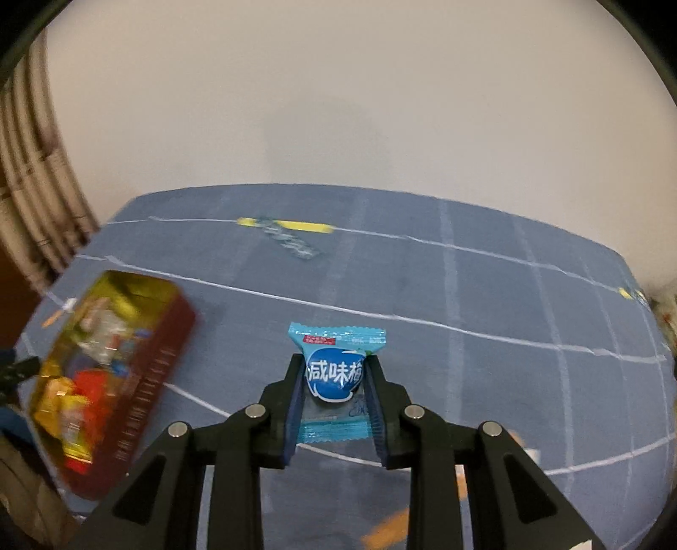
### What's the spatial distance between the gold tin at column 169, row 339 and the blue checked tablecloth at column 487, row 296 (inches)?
12.4 inches.

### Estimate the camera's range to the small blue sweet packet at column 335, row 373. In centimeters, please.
10.1 centimeters.

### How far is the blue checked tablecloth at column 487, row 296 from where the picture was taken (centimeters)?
23.6 centimeters.

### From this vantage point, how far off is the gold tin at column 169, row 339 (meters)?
0.203 meters.

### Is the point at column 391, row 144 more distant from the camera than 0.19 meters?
Yes.

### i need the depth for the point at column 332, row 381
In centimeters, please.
10.0 centimeters.

